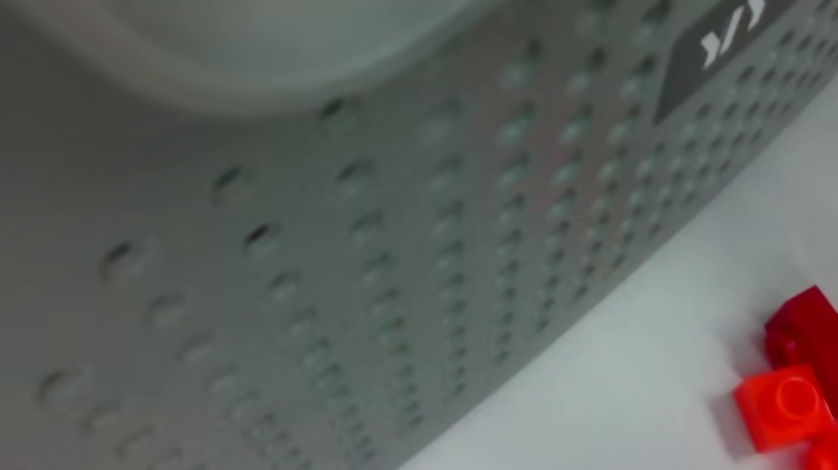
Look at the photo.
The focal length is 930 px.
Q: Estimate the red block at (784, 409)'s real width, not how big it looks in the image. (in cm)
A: 1.7 centimetres wide.
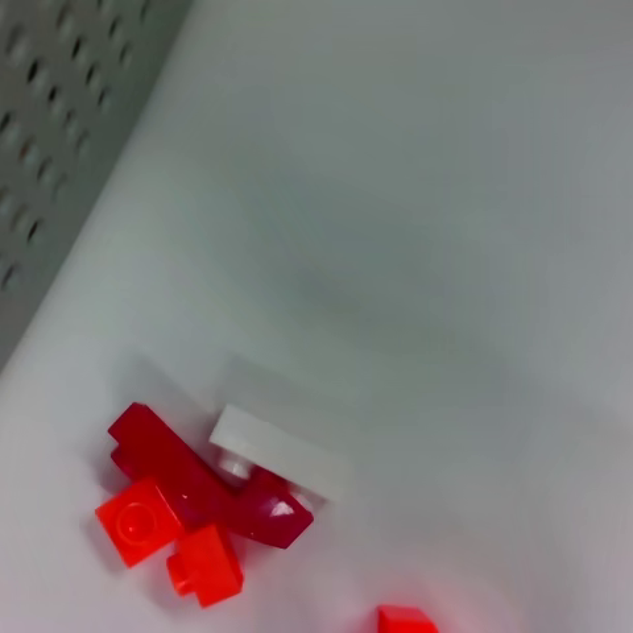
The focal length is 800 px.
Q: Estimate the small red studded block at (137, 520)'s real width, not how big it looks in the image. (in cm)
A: 1.4 centimetres wide.
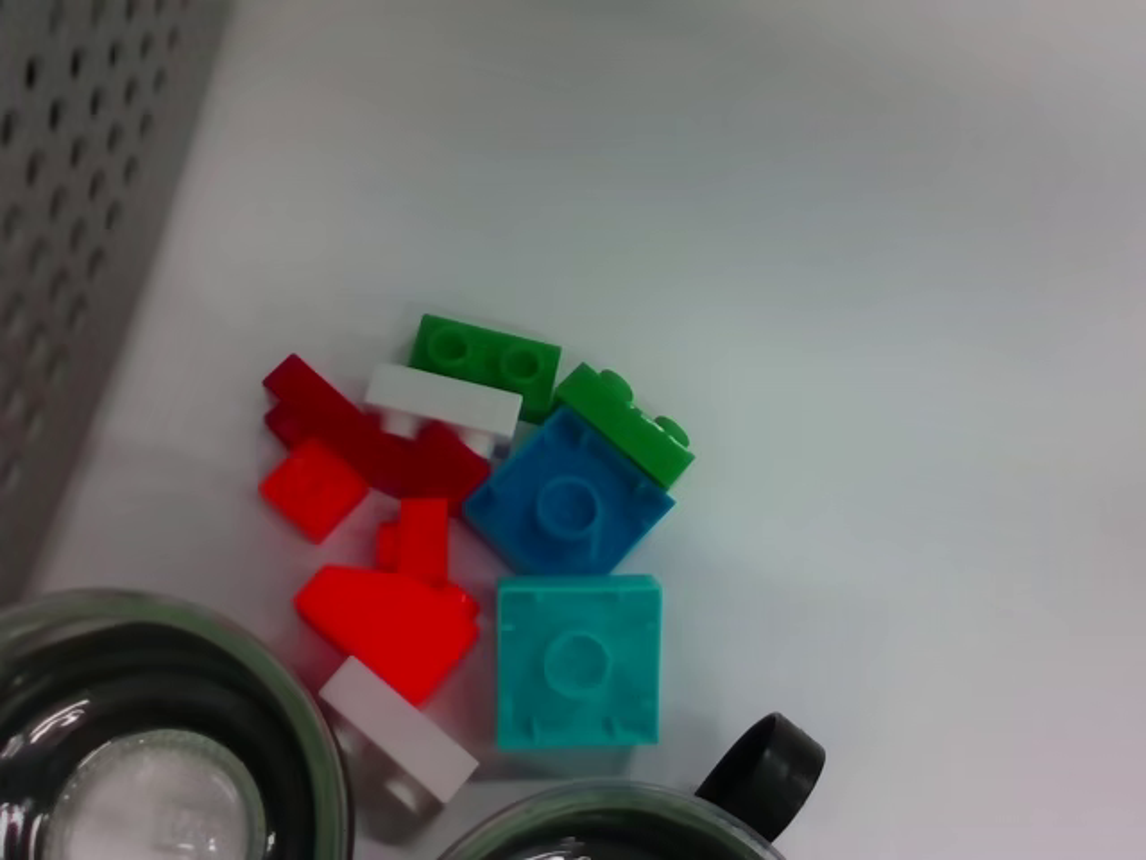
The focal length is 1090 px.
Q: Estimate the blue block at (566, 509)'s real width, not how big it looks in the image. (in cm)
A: 3.3 centimetres wide.
